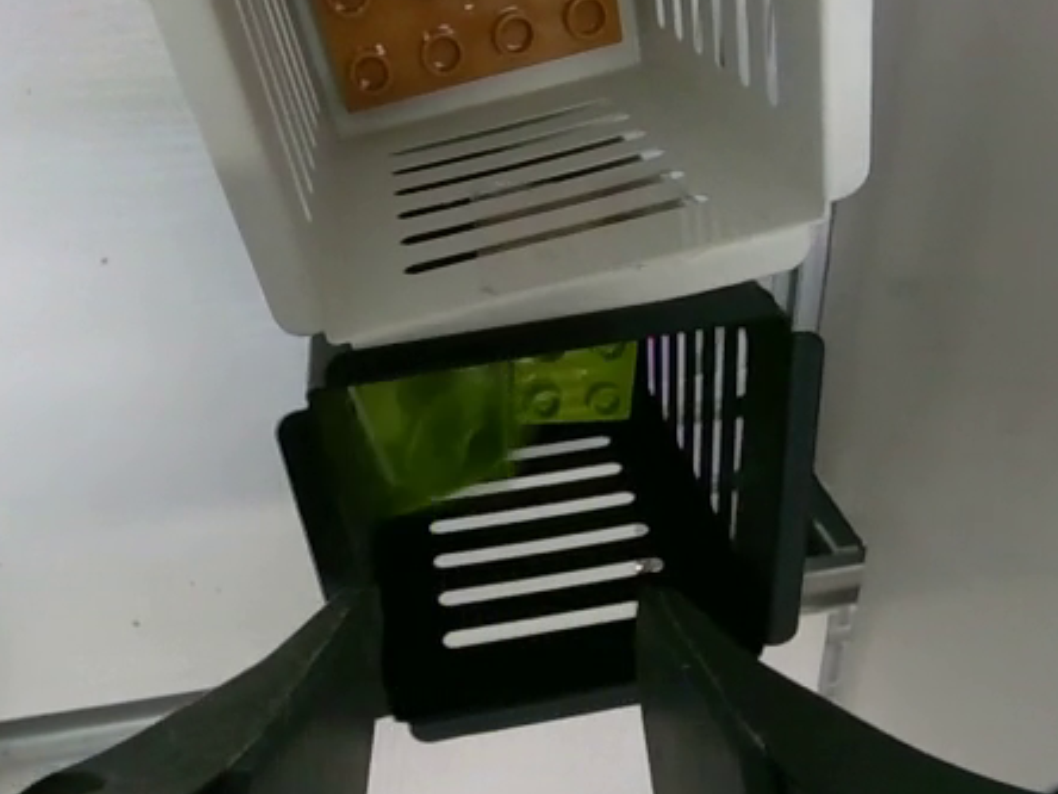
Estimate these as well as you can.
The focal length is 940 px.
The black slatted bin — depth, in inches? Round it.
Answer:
8
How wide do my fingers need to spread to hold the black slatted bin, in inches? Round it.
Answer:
3
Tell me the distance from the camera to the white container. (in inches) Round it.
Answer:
6
